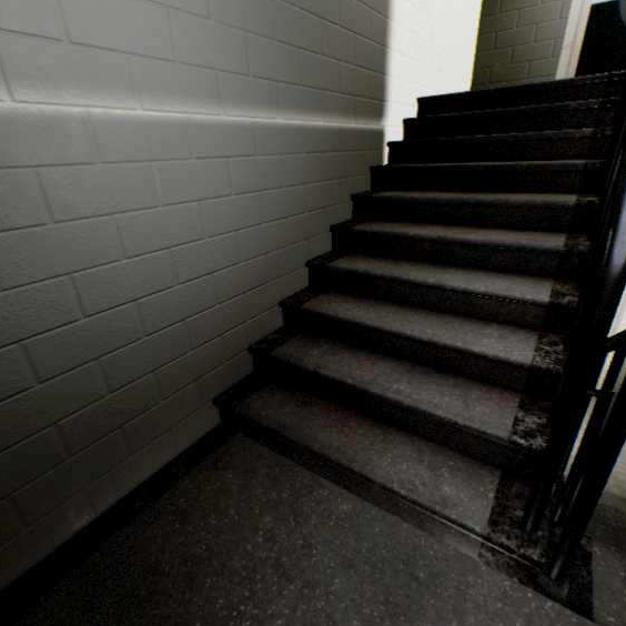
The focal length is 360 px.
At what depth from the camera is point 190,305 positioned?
1634mm

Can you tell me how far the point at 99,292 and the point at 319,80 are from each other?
1703 mm

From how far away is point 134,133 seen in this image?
1.28m

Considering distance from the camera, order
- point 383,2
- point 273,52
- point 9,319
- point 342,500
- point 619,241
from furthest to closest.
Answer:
1. point 383,2
2. point 273,52
3. point 342,500
4. point 9,319
5. point 619,241

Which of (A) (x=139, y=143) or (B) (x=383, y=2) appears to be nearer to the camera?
(A) (x=139, y=143)

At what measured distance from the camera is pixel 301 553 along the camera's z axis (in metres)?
1.30

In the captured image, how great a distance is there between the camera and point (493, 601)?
1.15 metres

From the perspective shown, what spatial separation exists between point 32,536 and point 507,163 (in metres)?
3.05

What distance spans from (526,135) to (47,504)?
327 centimetres

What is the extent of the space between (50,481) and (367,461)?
3.97 feet

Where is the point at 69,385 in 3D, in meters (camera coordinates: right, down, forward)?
(-0.88, 0.26, 1.26)

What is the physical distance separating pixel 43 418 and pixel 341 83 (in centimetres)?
237

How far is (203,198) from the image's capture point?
62.2 inches

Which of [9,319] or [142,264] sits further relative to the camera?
[142,264]

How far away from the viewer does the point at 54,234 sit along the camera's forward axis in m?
1.13

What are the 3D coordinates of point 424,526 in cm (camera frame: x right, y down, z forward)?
(43, 82, 136)

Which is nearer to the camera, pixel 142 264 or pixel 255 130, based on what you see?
pixel 142 264

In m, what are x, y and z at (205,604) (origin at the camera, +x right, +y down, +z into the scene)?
(-0.36, 0.97, 1.15)

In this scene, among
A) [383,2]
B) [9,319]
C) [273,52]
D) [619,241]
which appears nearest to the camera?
[619,241]

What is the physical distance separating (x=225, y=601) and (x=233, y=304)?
1.24 metres

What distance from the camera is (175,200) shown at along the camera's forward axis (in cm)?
147

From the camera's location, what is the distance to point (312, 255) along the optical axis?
2391mm

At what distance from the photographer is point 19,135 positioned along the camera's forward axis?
3.32 ft
